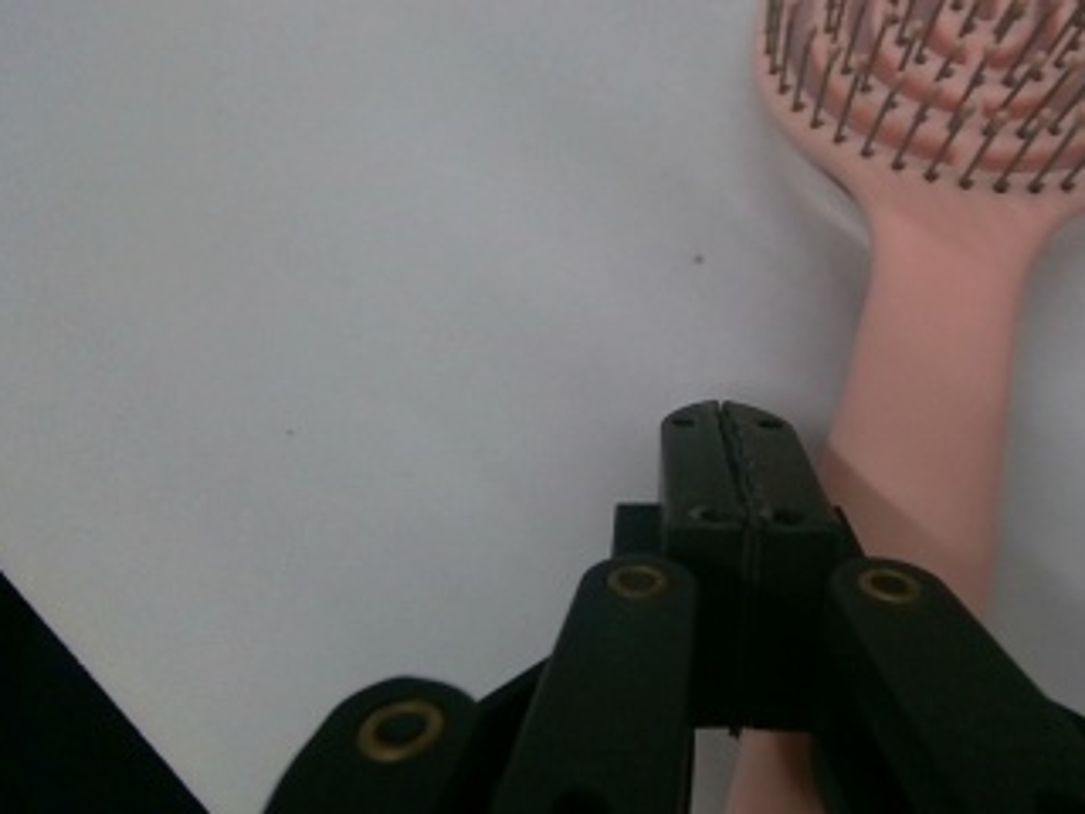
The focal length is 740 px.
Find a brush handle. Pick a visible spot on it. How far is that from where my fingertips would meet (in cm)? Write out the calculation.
Where the fingertips would meet: pixel (704, 449), depth ≈ 11.2 cm
Brush handle: pixel (920, 429), depth ≈ 8.9 cm
Ahead = object depth − fingertip depth = 8.9 − 11.2 = -2.3 cm
Right of the fingertips ≈ 2.4 cm
Down from the fingertips ≈ -0.4 cm
Total distance = √(ahead² + right² + down²) = √((-2.3)² + 2.4² + (-0.4)²) = 3.3 cm
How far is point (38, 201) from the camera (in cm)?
14.4
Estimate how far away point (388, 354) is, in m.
0.13
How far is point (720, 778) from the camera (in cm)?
8.8
